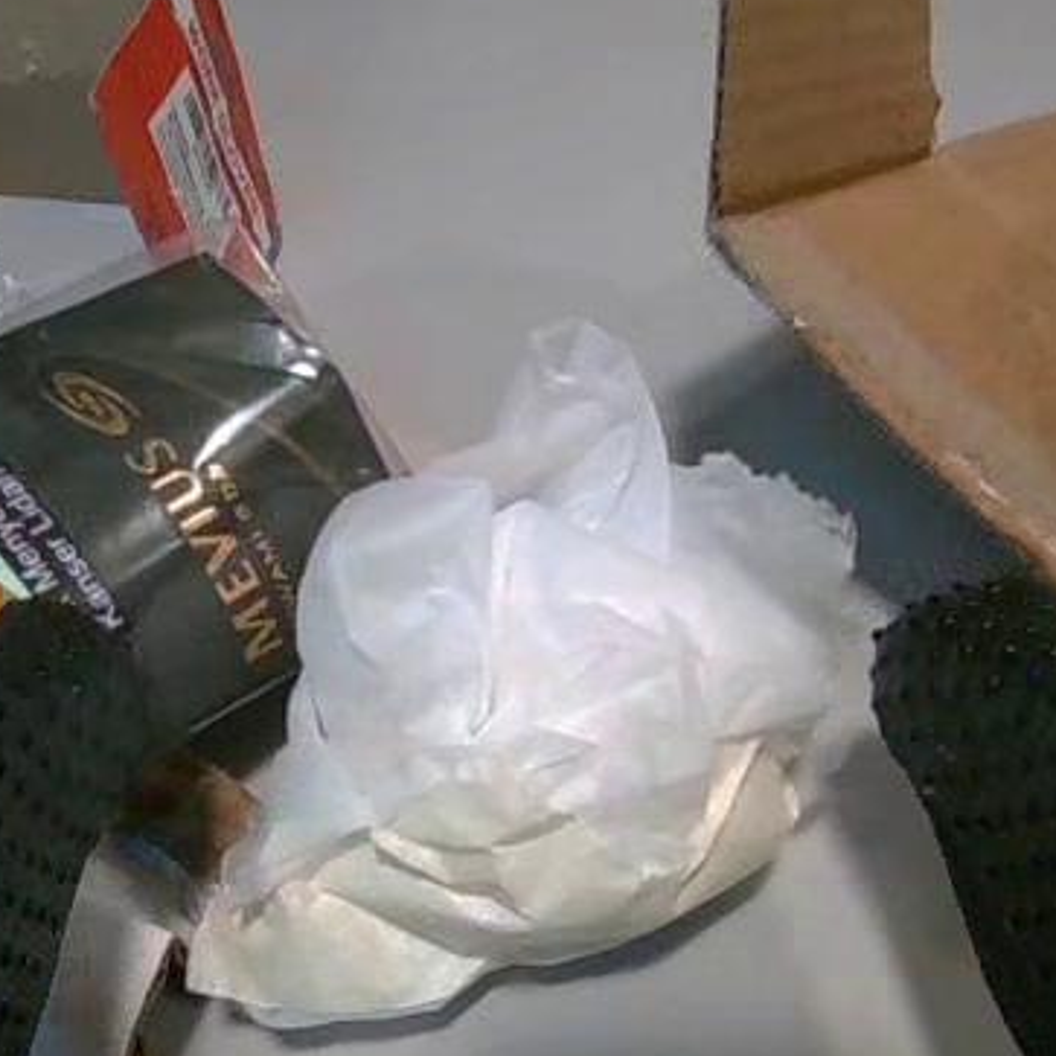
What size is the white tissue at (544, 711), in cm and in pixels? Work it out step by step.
Actual size ≈ 6.0 cm
Opposite edges: (451, 997), (648, 397)
Size in the image = √((648 − 451)² + (997 − 397)²) = 632 px
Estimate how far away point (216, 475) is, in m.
0.119
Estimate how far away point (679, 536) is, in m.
0.108
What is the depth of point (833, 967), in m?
0.105
